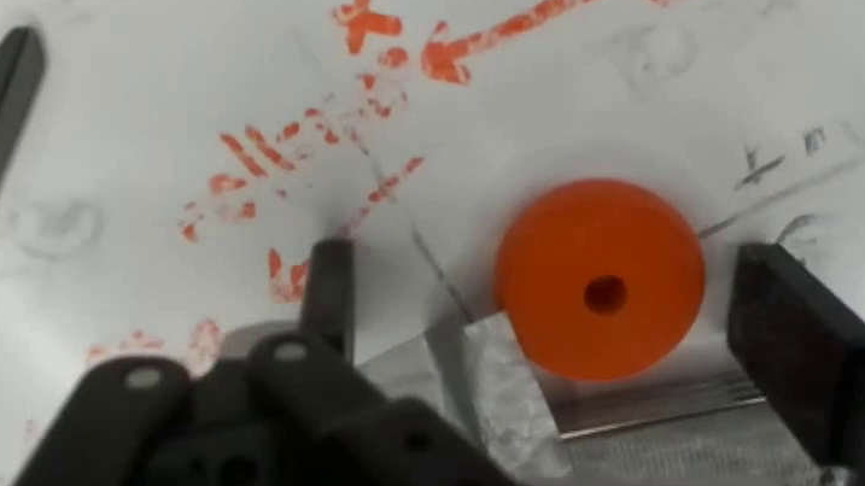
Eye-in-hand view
Wider than 3 inches? I mean the orange disc at (597,269).
Answer:
no
What is the distance between the camera and the orange disc at (597,269)? Answer in a sentence.
Answer:
The picture puts the orange disc at (597,269) at a depth of 6.1 inches.
